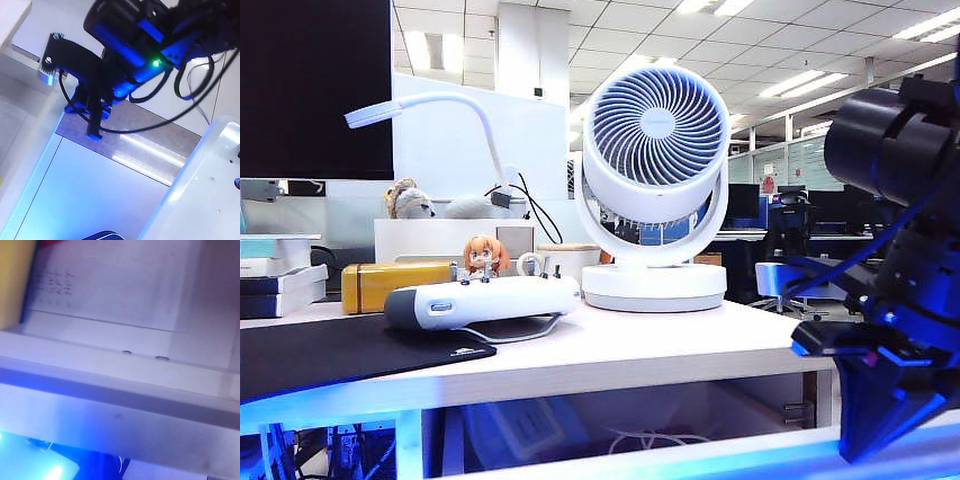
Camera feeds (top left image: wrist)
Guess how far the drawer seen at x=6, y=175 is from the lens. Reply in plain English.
The drawer seen at x=6, y=175 is at a depth of 22.0 inches.
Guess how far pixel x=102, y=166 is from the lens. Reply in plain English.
Pixel x=102, y=166 is at a depth of 50.8 inches.
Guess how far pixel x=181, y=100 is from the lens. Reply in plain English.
Pixel x=181, y=100 is at a depth of 62.5 inches.
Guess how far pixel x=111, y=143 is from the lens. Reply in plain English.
Pixel x=111, y=143 is at a depth of 53.2 inches.
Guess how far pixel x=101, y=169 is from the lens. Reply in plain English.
Pixel x=101, y=169 is at a depth of 50.4 inches.
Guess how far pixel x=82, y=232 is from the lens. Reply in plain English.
Pixel x=82, y=232 is at a depth of 45.2 inches.
